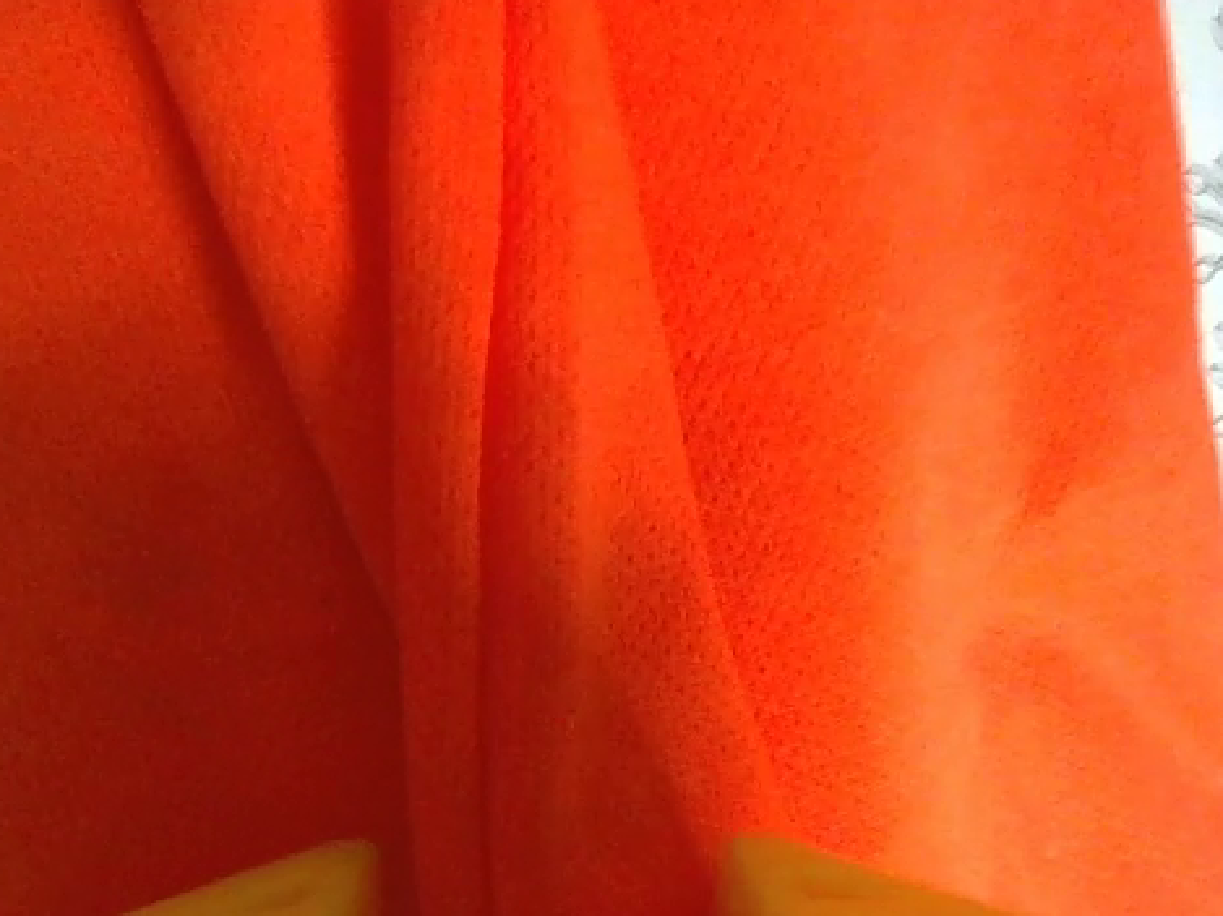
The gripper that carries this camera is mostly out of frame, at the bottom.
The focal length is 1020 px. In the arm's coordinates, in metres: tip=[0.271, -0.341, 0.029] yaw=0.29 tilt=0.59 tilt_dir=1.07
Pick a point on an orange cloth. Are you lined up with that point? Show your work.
Orange cloth: at (533, 384)
Where the gripper would land: (552, 882)
Offset right in the picture ≈ -0.002 m
Offset up in the picture ≈ 0.045 m
Picture right, in the arm's axes = (cos(yaw), sin(yaw)) = (cos(0.29), sin(0.29)) = (0.958, 0.286)
Picture up, in the arm's axes = (-sin(yaw), cos(yaw)) = (-0.286, 0.958)
Move = offset right * picture right + offset up * picture up = -0.002 * (0.958, 0.286) + 0.045 * (-0.286, 0.958) = (-0.015, 0.043) m
Goal = tip + move = (0.271, -0.341) + (-0.015, 0.043) = (0.256, -0.298) m
Length of the move = sqrt((-0.015)^2 + 0.043^2) = 0.046 m
Lined up (within 0.02 m)? 0.046 >= 0.02, so no
